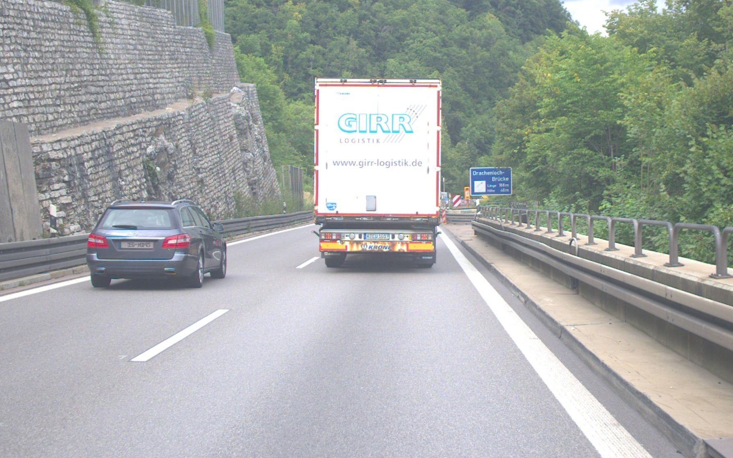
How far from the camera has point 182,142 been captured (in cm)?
4529

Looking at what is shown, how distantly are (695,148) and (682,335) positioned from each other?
2167cm

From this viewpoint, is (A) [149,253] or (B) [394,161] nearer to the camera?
(A) [149,253]

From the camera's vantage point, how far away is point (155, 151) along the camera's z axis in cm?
4147

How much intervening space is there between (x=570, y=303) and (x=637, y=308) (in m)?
3.13

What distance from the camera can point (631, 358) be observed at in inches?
479

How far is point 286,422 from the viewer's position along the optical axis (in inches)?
377

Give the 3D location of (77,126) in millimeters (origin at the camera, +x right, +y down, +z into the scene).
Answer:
(-7300, -2579, 35504)

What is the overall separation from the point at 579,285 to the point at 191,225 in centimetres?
622

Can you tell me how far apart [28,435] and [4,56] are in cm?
2328

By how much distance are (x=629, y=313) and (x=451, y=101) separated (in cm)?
1218

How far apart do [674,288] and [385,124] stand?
15.9 meters

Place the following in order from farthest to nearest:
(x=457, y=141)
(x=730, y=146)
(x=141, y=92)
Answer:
(x=141, y=92)
(x=730, y=146)
(x=457, y=141)

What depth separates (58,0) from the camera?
36.5 metres

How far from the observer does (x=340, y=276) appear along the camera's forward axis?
2654 centimetres

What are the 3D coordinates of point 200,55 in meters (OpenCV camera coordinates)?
(-7.15, -7.45, 60.54)

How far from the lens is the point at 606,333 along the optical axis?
1415 cm

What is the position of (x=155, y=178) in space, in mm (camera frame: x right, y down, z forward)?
(-6104, -1437, 40667)

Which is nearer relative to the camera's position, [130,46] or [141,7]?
[130,46]

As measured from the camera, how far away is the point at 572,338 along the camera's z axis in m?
15.2

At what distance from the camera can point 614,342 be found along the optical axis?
44.0ft

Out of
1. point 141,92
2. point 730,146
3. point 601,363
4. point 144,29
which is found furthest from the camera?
point 144,29

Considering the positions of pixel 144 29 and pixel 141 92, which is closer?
pixel 141 92
